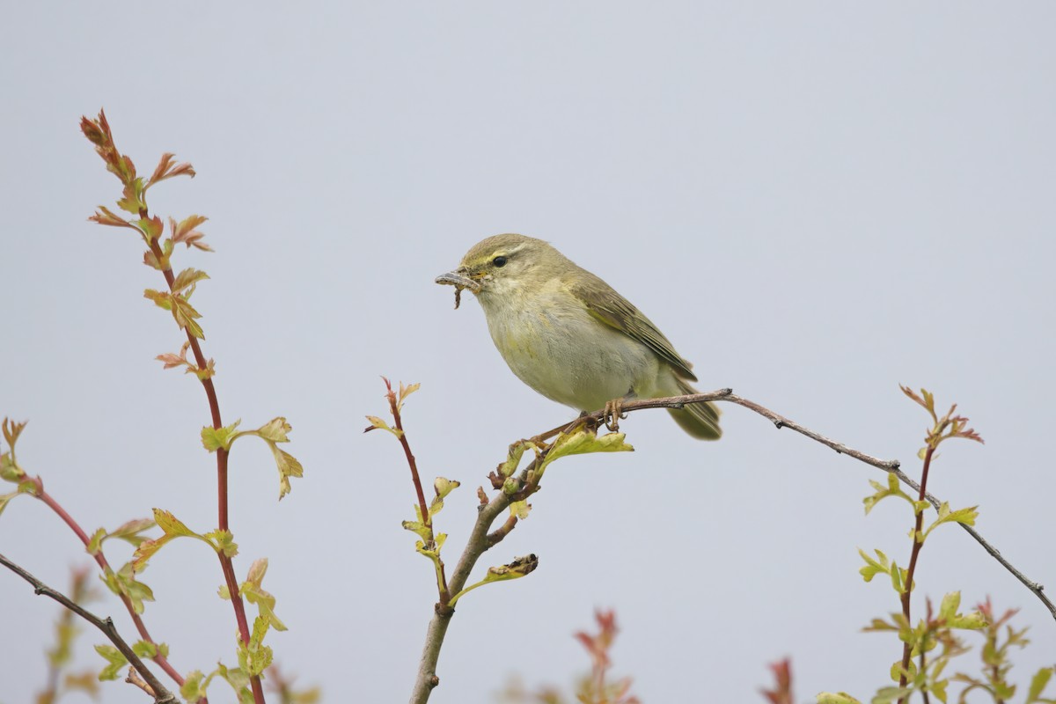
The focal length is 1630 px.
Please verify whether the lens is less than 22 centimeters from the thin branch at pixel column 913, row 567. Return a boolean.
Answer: false
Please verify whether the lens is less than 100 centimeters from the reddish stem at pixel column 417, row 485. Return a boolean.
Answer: true
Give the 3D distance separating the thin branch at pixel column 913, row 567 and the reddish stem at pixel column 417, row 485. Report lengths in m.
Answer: about 0.184 meters
